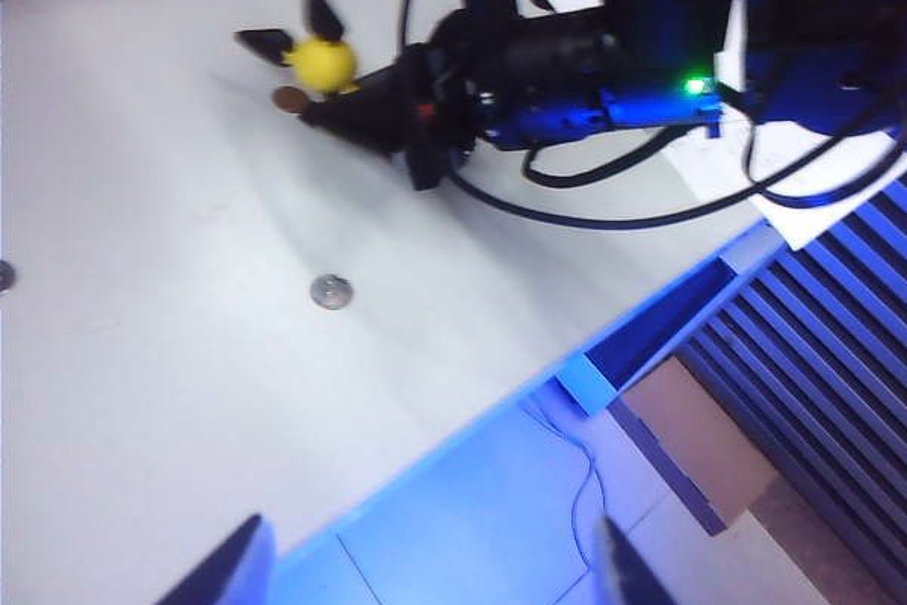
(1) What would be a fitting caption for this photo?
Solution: A black robot arm reaches over a pale tabletop with small round objects on it, beside a blue-lit floor.
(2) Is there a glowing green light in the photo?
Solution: Yes, a small green light is glowing on the robot arm.
(3) From the tips of the fingers, how far forward along the approach axis is the grey coin at pixel (330, 289)? Reply in plain English.
Solution: 20.2 centimeters from the fingertips.
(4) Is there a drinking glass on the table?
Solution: No, there is no drinking glass on the table.
(5) The grey coin at pixel (330, 289) is on the left or the right of the end effector? Reply in plain English.
Solution: Left, I think.
